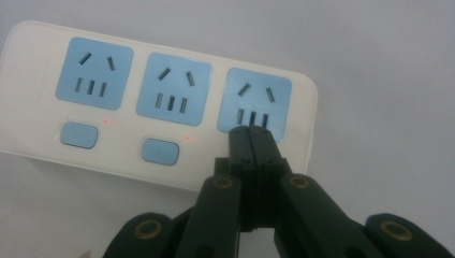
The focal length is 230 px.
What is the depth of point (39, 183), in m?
0.141
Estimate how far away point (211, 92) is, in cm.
11.9
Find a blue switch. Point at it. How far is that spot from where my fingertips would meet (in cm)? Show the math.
Where the fingertips would meet: at (245, 142), depth ≈ 11.2 cm
Blue switch: at (79, 133), depth ≈ 11.6 cm
Forward = object depth - fingertip depth = 11.6 - 11.2 = 0.4 cm
Right of the fingertips ≈ -8.3 cm
Down from the fingertips ≈ -0.4 cm
Distance = √(forward² + right² + down²) = √(0.4² + (-8.3)² + (-0.4)²) = 8.3 cm
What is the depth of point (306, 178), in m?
0.073
